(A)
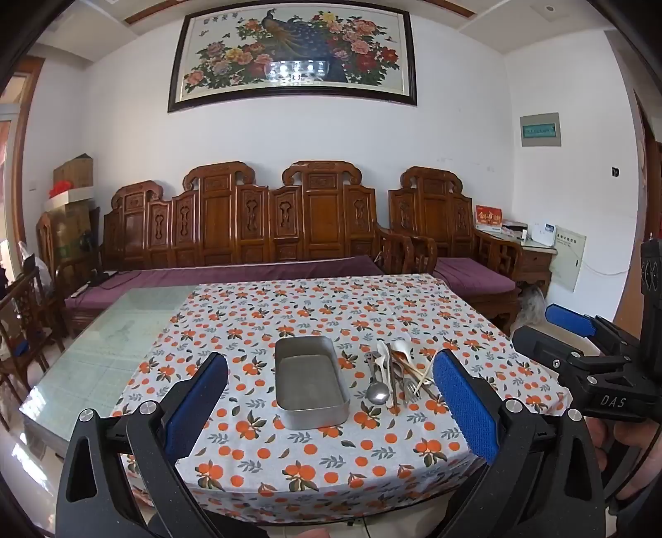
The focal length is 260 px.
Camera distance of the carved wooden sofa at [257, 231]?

62.0 in

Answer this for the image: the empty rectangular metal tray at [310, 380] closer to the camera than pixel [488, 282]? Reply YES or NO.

YES

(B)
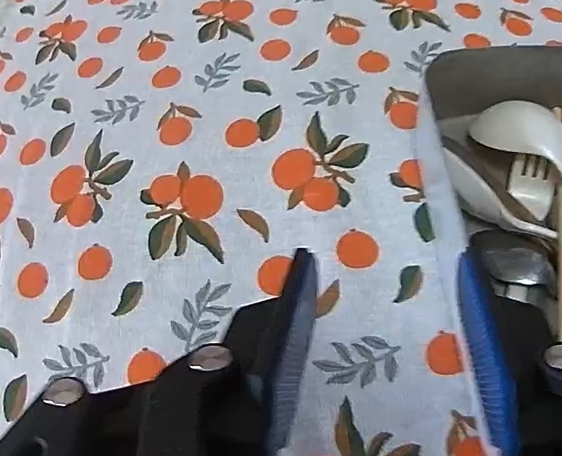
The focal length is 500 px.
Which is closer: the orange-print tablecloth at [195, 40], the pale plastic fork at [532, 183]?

The pale plastic fork

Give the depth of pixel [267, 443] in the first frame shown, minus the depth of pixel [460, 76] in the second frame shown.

3.7 in

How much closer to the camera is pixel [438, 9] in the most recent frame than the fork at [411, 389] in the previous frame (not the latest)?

5.0 in

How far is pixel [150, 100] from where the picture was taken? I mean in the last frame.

12.5 in

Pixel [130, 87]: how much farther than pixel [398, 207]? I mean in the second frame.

2.6 in

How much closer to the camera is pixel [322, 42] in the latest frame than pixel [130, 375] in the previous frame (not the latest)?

4.2 in

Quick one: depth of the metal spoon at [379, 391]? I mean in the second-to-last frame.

17.6 in

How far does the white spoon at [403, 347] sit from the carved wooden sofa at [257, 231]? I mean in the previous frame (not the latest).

50.7 in

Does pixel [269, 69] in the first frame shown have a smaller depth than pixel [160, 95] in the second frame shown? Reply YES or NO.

NO

